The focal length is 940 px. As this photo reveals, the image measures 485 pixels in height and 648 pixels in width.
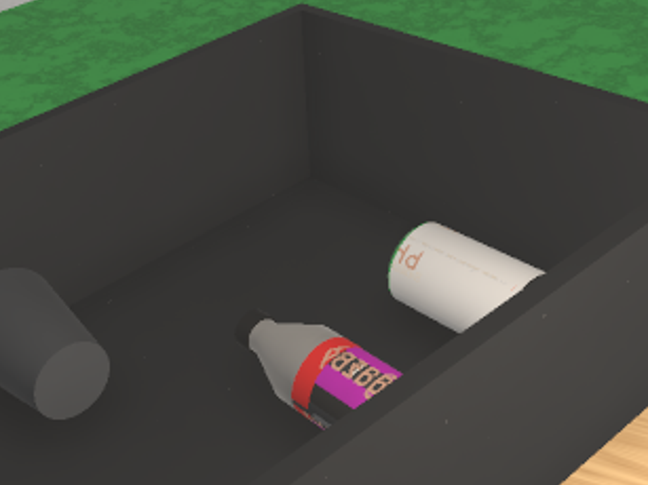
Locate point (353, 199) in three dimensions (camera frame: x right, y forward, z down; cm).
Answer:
(2.6, 89.1, -4.0)

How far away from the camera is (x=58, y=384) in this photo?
24.46 inches

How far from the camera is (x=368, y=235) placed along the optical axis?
2.759 ft

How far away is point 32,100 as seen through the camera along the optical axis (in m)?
2.762

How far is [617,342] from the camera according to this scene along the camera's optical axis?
22.78 inches

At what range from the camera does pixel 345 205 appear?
883 millimetres

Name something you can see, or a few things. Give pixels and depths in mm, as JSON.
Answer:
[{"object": "cup", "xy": [30, 342], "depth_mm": 618}]

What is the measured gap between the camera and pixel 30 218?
0.711 metres

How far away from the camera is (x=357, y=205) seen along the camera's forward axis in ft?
2.893

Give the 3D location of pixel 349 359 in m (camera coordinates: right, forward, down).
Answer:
(0.016, 0.616, 0.076)

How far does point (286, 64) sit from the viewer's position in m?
0.849
